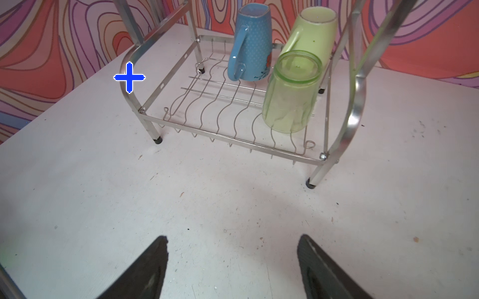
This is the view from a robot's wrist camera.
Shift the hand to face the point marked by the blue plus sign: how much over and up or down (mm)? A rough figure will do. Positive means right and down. [-148, -64]
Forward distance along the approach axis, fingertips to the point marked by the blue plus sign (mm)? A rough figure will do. 212
